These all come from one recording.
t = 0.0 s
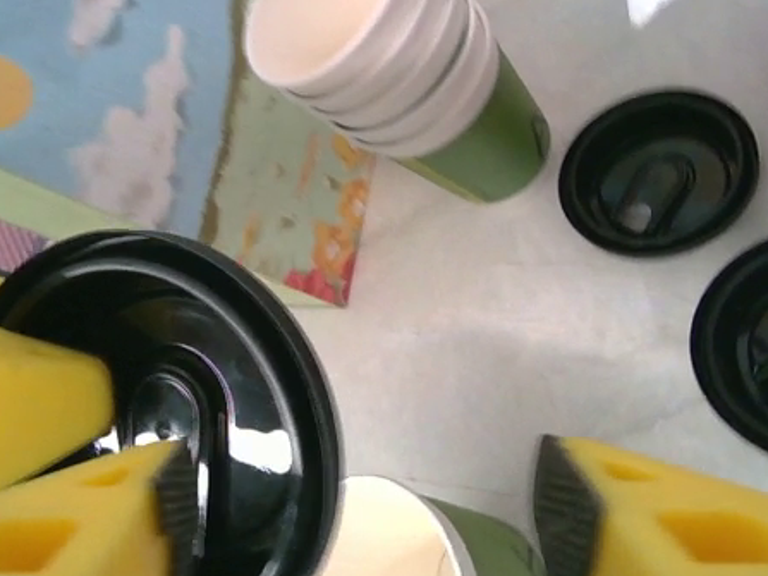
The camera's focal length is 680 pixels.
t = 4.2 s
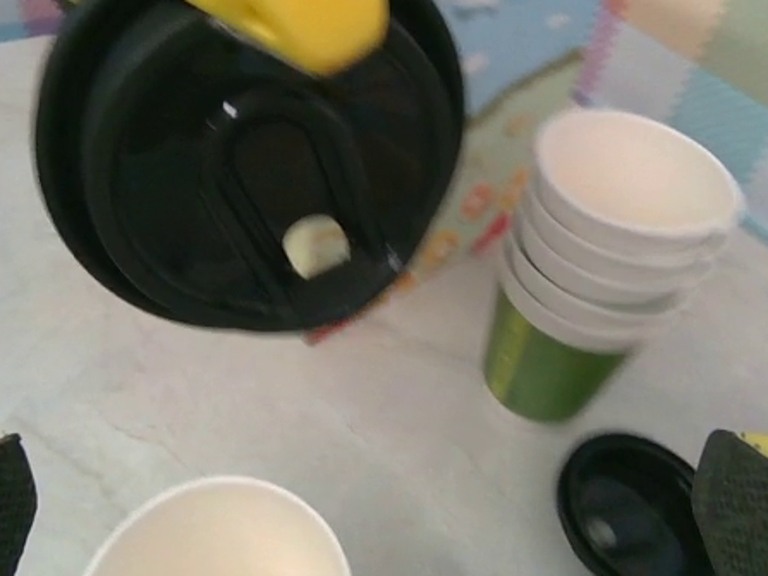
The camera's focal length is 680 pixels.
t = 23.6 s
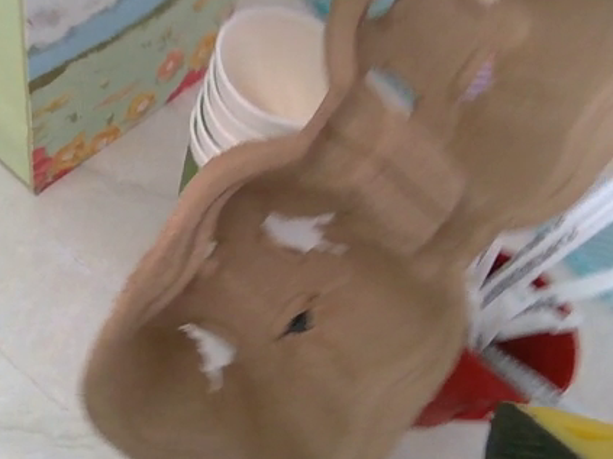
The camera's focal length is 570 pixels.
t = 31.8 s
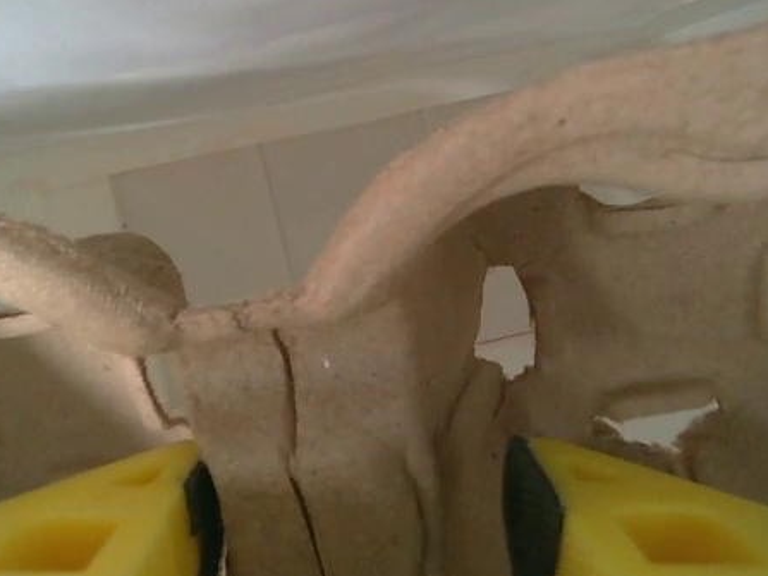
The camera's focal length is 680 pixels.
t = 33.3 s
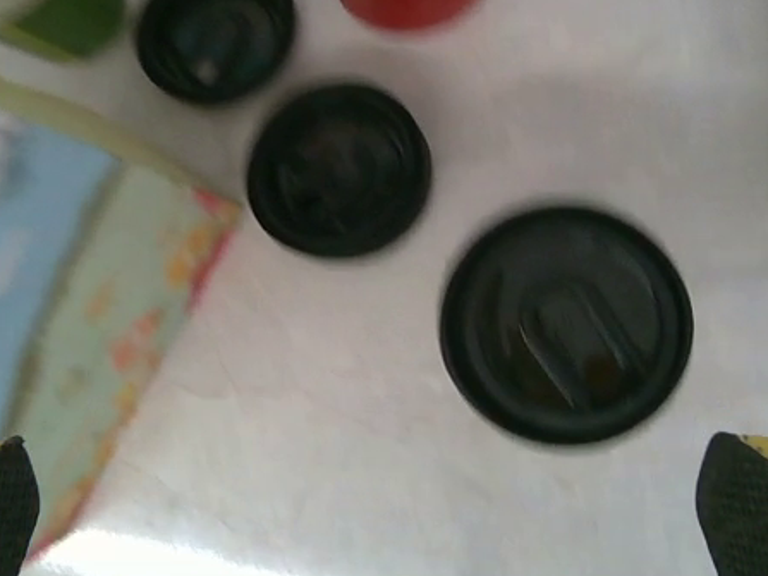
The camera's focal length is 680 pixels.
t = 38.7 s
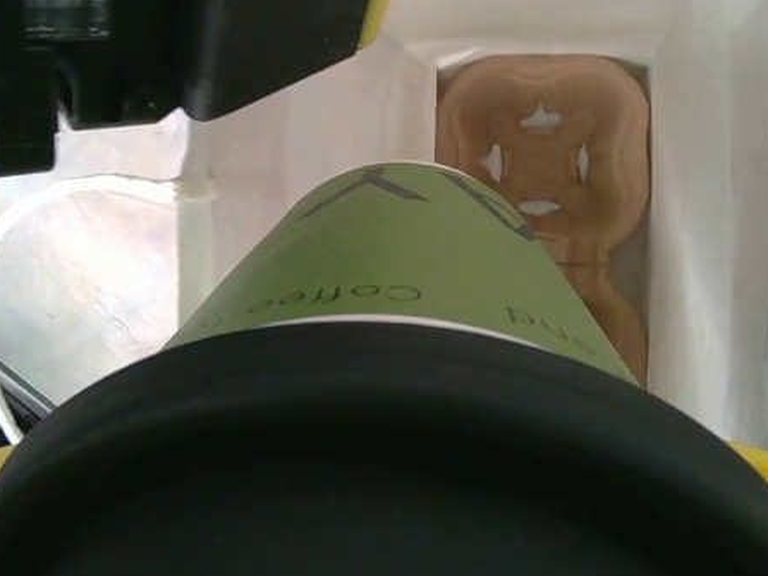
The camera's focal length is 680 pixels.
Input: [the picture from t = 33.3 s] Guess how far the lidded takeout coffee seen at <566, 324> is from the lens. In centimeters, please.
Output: about 23.1 cm
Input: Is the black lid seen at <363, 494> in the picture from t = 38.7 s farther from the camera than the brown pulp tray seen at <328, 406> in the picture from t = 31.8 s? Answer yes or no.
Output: no
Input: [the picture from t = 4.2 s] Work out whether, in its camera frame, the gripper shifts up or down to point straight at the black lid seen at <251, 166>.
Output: up
